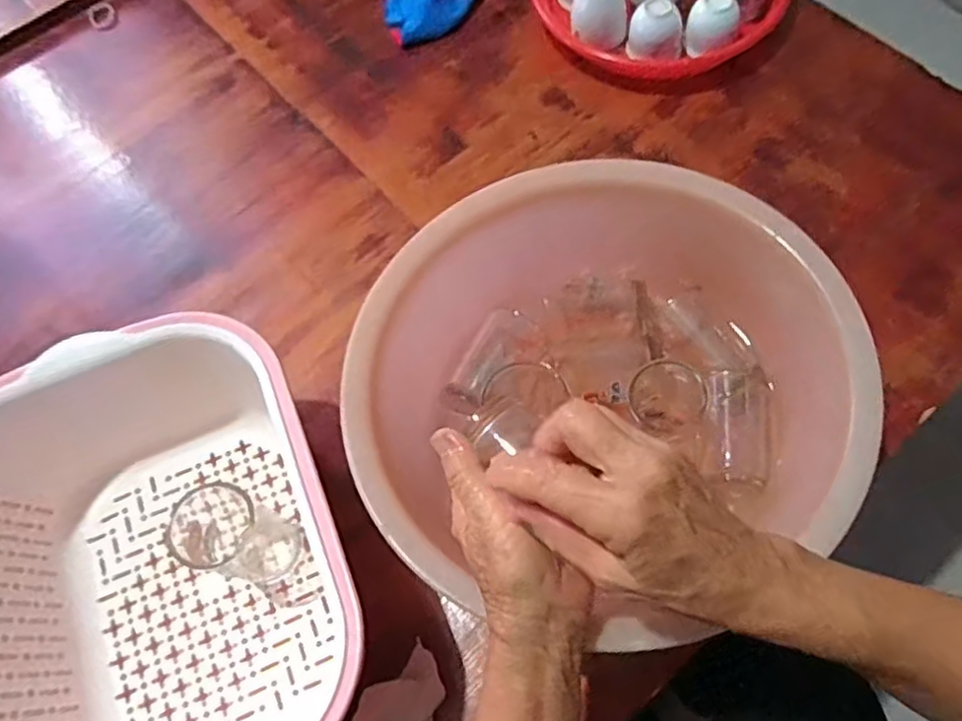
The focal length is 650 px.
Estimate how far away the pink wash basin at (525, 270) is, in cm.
45.9
